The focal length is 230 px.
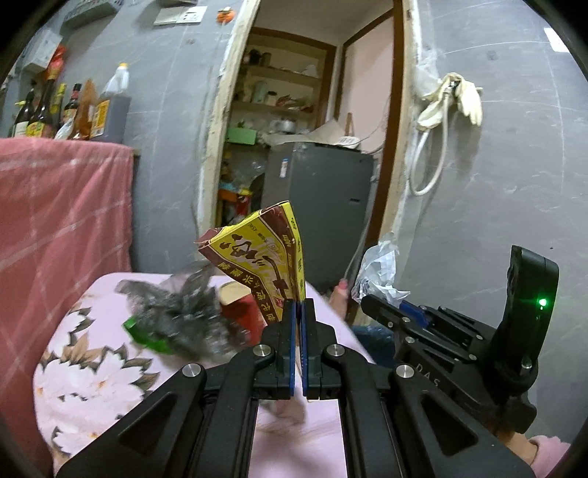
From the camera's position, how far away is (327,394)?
0.066 m

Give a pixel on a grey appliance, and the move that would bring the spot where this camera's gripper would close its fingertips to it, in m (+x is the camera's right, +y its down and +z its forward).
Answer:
(319,191), offset (0.125, -0.320, 0.983)

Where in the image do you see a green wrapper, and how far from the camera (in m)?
[146, 336], 0.193 m

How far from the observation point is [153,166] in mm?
535

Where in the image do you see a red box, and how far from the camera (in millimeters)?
(242, 309), 236 millimeters

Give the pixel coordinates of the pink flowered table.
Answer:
(85,367)

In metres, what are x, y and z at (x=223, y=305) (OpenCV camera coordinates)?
(-0.080, 0.064, 0.238)

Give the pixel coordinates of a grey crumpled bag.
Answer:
(180, 316)

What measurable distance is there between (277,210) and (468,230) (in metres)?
0.801

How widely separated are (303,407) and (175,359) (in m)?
0.154

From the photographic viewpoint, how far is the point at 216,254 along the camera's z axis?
128 millimetres

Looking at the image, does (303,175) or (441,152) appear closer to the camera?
(441,152)

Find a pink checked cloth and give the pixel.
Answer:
(59,220)

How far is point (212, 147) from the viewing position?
589mm

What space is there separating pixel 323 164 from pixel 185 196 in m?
0.713

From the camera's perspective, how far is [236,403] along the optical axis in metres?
0.050

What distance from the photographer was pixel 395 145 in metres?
0.798

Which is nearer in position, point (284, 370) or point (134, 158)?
point (284, 370)

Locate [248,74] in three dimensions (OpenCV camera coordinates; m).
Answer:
(-0.399, -1.489, 1.480)

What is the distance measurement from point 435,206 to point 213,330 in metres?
0.891

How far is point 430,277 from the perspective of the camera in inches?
31.14

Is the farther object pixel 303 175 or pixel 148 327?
pixel 303 175

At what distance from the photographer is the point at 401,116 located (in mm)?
745
